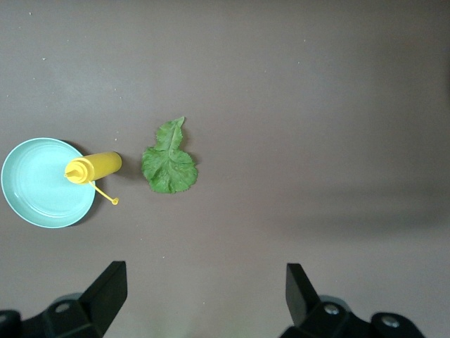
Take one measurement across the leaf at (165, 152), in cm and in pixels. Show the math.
Actual span ~ 14.4 cm
Edges: (159, 128), (175, 192)
Apparent span = sqrt((175 - 159)**2 + (192 - 128)**2) = 66 px
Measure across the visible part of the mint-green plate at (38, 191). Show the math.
Actual span ~ 19.9 cm
Edges: (30, 139), (61, 227)
Apparent span = sqrt((61 - 30)**2 + (227 - 139)**2) = 93 px
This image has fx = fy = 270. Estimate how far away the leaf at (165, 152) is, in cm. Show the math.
Distance = focal length * actual span / apparent span = 270 * 14.4 / 66 = 58.9 cm
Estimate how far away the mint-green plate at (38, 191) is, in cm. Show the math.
Distance = focal length * actual span / apparent span = 270 * 19.9 / 93 = 57.8 cm
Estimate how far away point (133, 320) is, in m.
0.67
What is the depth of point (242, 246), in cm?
64.0
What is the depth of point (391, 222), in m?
0.64
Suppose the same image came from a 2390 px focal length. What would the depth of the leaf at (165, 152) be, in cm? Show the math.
Distance = focal length * actual span / apparent span = 2390 * 14.4 / 66 = 521.5 cm
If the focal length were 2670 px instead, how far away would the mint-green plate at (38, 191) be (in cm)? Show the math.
Distance = focal length * actual span / apparent span = 2670 * 19.9 / 93 = 571.3 cm
